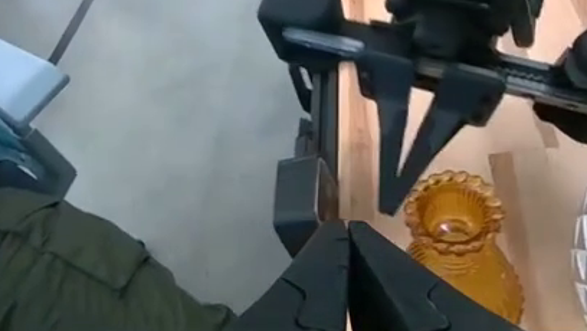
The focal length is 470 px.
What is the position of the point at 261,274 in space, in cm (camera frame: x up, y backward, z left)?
(-28.3, -122.6, 8.4)

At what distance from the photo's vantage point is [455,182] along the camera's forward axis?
0.188m

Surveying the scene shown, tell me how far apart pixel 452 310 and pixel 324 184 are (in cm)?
21.0

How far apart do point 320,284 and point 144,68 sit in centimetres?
198.2

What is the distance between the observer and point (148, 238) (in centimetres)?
138.2

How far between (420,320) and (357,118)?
0.910 ft

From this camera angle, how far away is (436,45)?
0.224 m

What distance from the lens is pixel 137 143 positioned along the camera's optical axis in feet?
5.398

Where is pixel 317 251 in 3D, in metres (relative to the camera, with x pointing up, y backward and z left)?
(-0.015, -0.085, -0.004)

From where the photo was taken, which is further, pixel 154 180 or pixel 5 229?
pixel 154 180

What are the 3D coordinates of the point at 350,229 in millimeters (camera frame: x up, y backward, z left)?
(-13, -97, -12)

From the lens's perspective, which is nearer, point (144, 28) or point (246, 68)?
point (246, 68)

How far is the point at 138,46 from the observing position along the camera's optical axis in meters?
2.017

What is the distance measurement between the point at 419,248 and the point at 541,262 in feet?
0.296

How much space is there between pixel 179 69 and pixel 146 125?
29.4 cm

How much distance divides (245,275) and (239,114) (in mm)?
597

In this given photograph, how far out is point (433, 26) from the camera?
0.736ft

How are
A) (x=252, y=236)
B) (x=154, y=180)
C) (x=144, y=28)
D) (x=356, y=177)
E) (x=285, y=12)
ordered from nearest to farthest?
(x=285, y=12)
(x=356, y=177)
(x=252, y=236)
(x=154, y=180)
(x=144, y=28)

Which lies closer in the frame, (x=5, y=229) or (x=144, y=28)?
(x=5, y=229)

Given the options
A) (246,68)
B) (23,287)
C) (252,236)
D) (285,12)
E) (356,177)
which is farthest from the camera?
(246,68)

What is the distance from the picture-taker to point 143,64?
6.349 ft

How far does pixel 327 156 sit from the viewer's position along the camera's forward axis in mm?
320

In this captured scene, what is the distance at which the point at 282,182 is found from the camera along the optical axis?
27.2 centimetres
